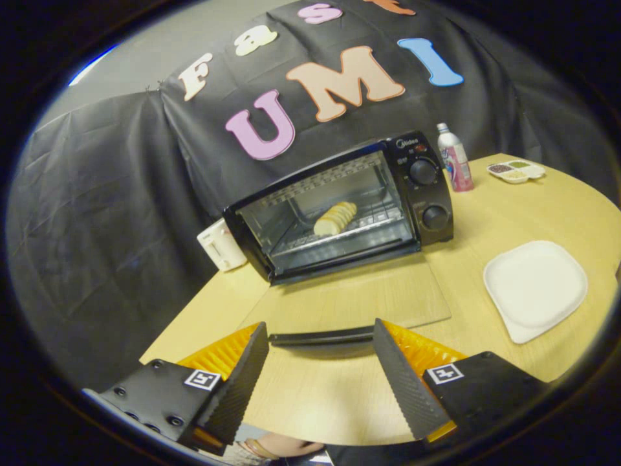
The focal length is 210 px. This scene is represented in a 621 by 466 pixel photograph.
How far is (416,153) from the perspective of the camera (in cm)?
22.7

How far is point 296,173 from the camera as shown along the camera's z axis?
28.4 centimetres

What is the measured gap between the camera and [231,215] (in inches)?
12.53

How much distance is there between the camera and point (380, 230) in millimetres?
353

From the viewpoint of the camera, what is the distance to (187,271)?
2.747 feet

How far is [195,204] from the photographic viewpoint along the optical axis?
36.60 inches

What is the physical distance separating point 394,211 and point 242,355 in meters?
0.345

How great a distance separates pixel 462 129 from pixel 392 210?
1.899ft

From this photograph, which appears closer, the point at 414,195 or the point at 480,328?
the point at 480,328

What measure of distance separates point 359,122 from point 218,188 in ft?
2.330

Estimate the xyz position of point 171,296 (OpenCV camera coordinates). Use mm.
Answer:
(-626, 311, 755)

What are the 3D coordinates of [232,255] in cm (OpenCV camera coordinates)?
(-22.3, 7.1, 57.3)

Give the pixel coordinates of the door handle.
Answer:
[321,337]

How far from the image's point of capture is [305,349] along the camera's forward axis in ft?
0.659

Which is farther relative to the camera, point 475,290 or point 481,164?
point 481,164

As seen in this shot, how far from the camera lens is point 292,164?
802 mm

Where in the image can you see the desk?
(549, 213)

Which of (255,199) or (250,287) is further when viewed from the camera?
(250,287)

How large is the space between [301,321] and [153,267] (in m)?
0.810
